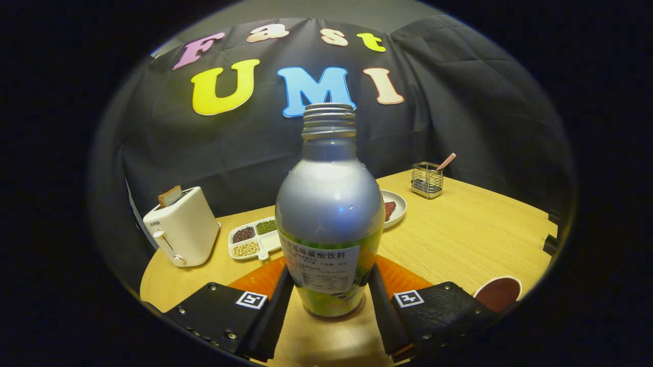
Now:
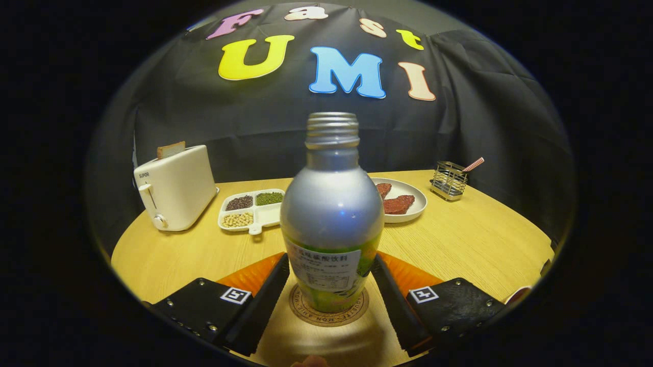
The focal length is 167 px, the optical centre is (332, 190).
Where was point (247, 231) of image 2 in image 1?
[256, 258]
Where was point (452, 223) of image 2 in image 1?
[434, 220]
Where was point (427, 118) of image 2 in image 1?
[399, 121]
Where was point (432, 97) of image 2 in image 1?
[401, 99]
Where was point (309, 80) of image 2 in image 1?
[282, 105]
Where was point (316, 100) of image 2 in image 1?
[292, 124]
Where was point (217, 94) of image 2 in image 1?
[197, 131]
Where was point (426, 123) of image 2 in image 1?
[399, 126]
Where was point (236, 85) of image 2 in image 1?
[213, 120]
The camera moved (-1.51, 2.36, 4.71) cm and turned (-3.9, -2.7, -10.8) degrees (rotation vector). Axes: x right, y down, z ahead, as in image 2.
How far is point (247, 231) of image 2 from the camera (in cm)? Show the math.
Same point in image 1: (256, 258)
Lens distortion: too large to triangulate
Estimated depth ~ 24.7 cm
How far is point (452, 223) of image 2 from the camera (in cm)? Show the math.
Same point in image 1: (434, 220)
Lens distortion: too large to triangulate
Estimated depth ~ 26.7 cm
